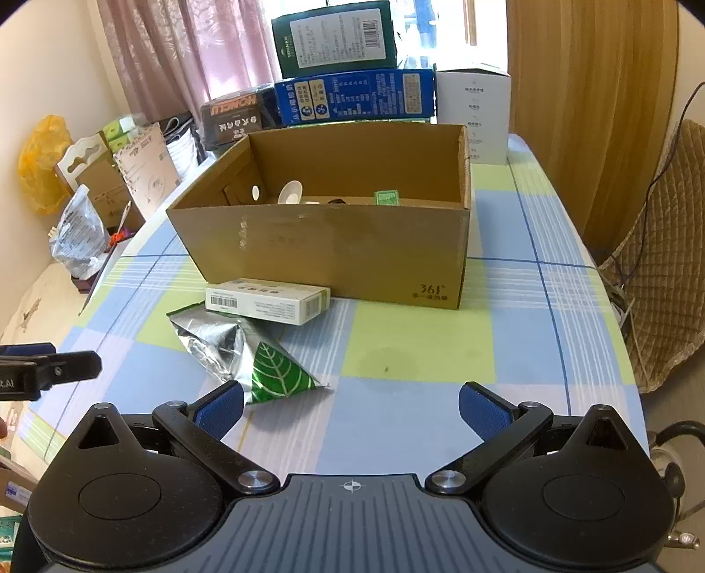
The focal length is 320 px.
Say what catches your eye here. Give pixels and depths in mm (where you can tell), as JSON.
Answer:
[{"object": "crumpled silver foil pouch", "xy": [220, 344], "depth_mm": 308}, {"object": "white medicine box", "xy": [267, 301], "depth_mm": 308}, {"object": "white spoon", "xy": [291, 192], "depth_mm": 443}, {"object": "green carton", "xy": [387, 197]}, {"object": "open cardboard box", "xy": [335, 251], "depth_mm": 320}]

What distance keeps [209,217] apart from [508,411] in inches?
13.15

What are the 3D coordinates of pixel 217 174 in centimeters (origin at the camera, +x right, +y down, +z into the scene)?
(-18.7, -18.2, 40.9)

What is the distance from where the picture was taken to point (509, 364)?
11.39 inches

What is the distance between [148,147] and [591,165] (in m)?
1.62

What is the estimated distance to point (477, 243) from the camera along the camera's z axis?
1.336 ft

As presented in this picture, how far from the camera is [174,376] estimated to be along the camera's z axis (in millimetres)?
332

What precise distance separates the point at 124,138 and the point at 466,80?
4.835 feet

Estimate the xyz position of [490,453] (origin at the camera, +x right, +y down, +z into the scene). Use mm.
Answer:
(31, 33, 64)

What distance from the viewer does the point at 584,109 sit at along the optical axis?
0.53 m

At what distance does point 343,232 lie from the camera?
0.977 feet

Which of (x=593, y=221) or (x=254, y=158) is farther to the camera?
(x=593, y=221)

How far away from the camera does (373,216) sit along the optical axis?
27.4 cm

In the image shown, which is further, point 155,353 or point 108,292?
point 108,292

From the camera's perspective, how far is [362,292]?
357mm

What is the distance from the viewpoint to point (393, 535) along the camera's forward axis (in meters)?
0.04

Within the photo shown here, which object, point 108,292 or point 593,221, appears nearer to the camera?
point 108,292

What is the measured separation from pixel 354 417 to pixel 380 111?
486 mm
